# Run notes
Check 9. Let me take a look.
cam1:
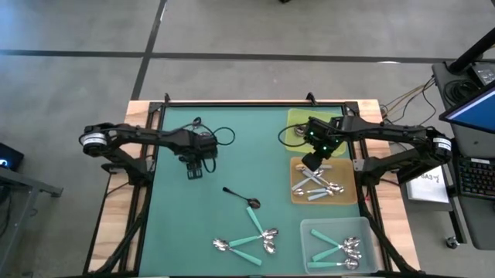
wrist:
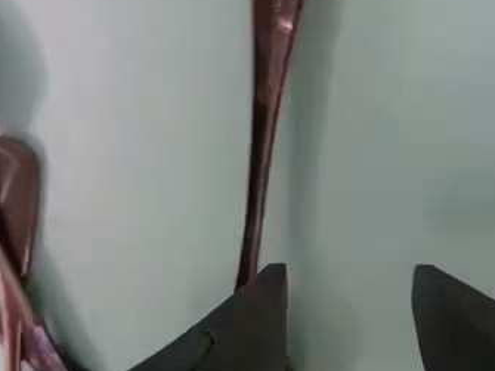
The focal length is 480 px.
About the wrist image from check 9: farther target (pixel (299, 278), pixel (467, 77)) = pixel (299, 278)
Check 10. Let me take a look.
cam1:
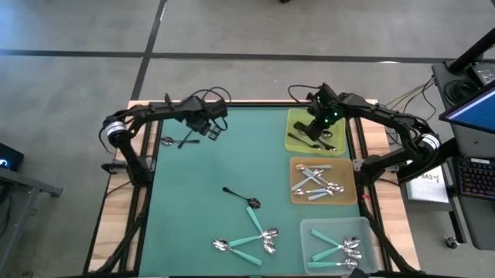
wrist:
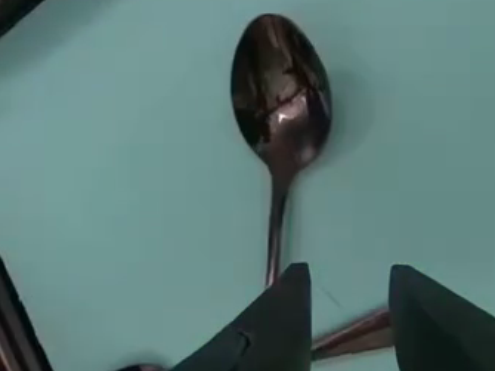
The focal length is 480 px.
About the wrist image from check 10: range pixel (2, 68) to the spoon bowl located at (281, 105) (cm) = 15.1
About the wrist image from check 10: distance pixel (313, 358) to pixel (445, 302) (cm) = 11.7
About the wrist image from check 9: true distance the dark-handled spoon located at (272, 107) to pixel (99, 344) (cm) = 10.2
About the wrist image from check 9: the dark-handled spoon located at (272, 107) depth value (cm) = 11.9
